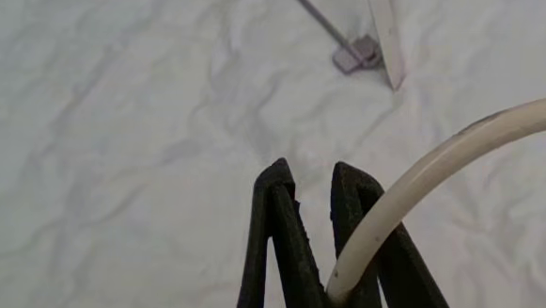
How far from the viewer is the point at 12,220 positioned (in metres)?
0.578

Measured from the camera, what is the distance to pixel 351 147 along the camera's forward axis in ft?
2.021

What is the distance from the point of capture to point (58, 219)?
0.578 m

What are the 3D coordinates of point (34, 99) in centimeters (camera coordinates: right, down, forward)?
(-26.4, -5.9, 67.8)

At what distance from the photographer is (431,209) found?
1.849 feet

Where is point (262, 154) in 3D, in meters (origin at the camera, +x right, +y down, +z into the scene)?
(-0.010, 0.002, 0.618)

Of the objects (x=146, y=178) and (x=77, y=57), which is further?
(x=77, y=57)

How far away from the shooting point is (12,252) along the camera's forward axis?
55.7 centimetres

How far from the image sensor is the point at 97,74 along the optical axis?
2.292 ft

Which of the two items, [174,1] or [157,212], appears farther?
[174,1]

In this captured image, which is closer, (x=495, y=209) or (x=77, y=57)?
(x=495, y=209)

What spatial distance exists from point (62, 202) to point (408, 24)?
43.3 cm

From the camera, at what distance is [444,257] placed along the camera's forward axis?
0.533 metres

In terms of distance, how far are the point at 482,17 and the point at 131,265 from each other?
0.487m

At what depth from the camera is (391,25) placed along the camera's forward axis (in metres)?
0.700

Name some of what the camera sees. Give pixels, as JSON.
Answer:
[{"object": "hanger", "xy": [516, 126]}]

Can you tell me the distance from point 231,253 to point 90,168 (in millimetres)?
177

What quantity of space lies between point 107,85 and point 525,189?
45.3 centimetres
